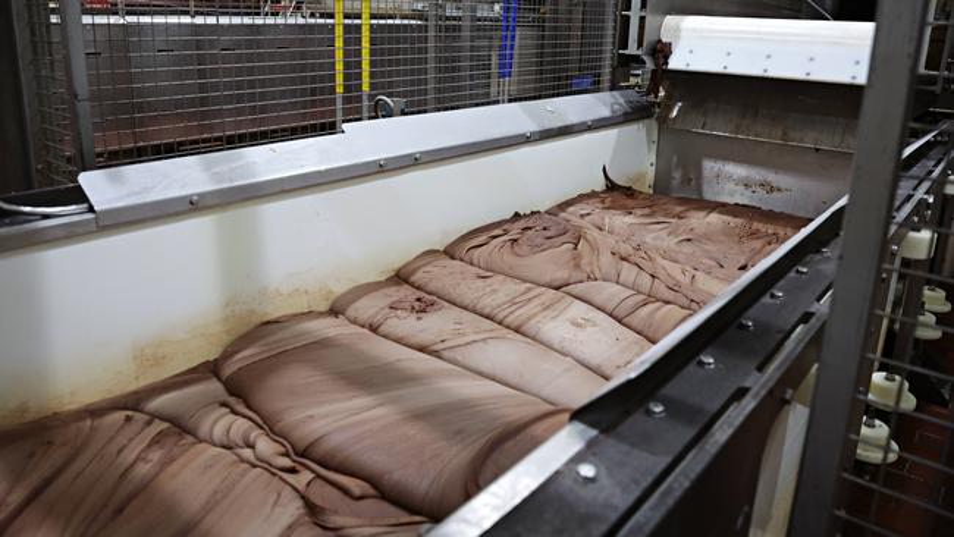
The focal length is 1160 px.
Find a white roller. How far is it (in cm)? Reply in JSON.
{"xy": [771, 47], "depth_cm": 415.5}
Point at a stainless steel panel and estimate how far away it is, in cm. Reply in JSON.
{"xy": [339, 153], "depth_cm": 332.8}
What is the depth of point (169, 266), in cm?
296.3
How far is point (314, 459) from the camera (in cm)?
269.8
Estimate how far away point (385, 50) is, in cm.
445.8
